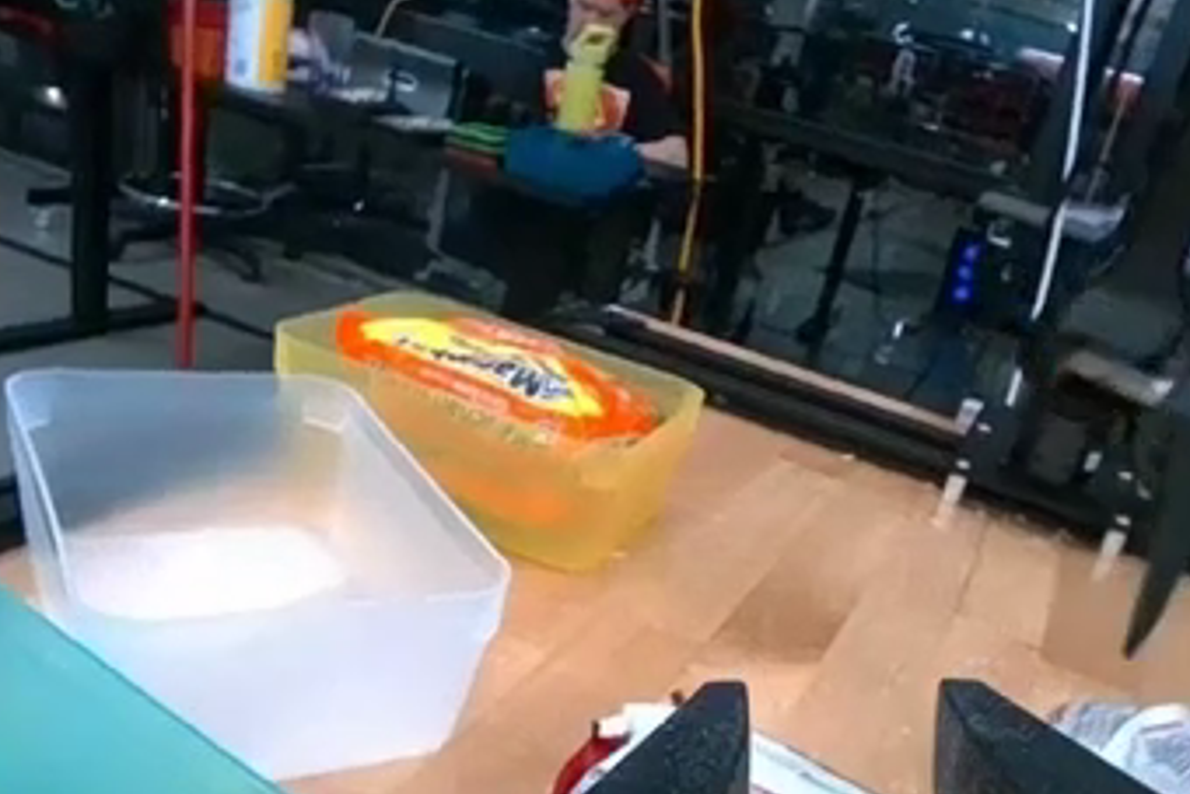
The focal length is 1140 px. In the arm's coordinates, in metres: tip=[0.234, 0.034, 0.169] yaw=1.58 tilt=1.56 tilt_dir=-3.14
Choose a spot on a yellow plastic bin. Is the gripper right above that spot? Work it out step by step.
Yellow plastic bin: pixel (561, 494)
Going straight down, the gripper lands: below the picture
Error right in the picture ≈ -0.054 m
Error up in the picture ≈ 0.381 m
Picture right, in the arm's axes = (cos(yaw), sin(yaw)) = (cos(1.58), sin(1.58)) = (-0.009, 1.000)
Picture up, in the arm's axes = (-sin(yaw), cos(yaw)) = (-1.000, -0.009)
Move = error right × picture right + error up × picture up = -0.054 × (-0.009, 1.000) + 0.381 × (-1.000, -0.009) = (-0.381, -0.057) m
Goal = tip + move = (0.234, 0.034) + (-0.381, -0.057) = (-0.147, -0.023) m
Distance to move = √((-0.381)² + (-0.057)²) = 0.385 m
Lined up (within 0.02 m)? 0.385 ≥ 0.02, so no
